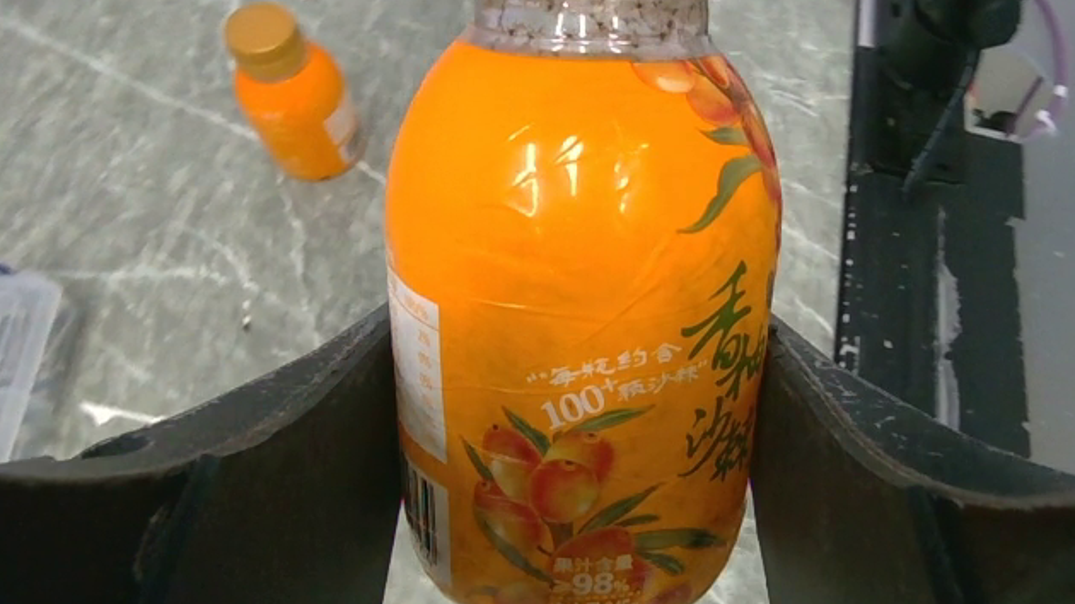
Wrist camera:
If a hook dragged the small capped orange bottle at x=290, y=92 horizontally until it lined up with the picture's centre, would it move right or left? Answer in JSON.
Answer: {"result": "right"}
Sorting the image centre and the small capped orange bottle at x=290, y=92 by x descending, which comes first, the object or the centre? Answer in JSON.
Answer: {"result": "the centre"}
